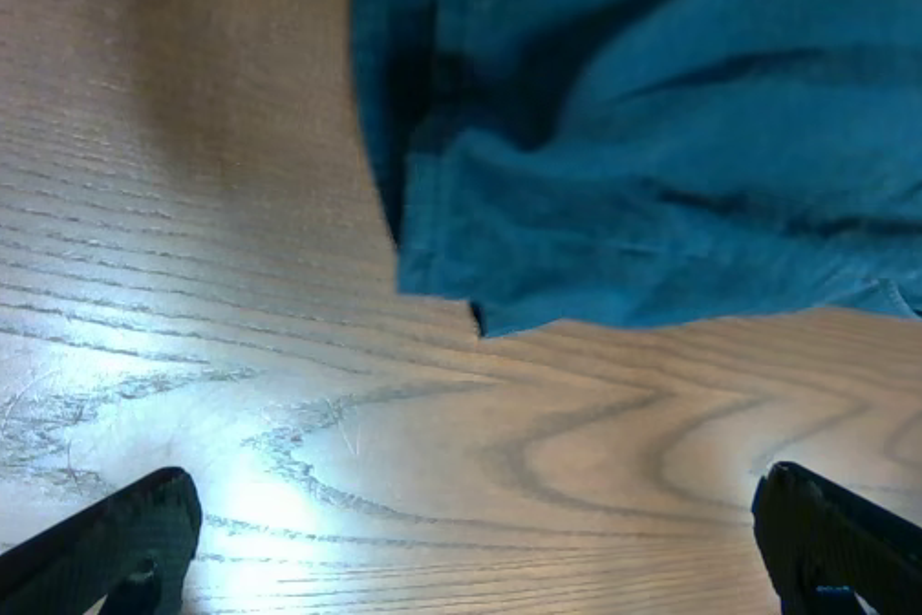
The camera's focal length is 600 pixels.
Prompt: how much further forward from the jaw tips to the cloth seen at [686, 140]
Report lengths in centimetres.
Response: That'd be 21.9 cm.

Prompt: What would it take, sideways and vertically, for the arm to point at the cloth? Report lengths in centimetres.
Response: Jog 10.1 cm to the right and 1.0 cm up.

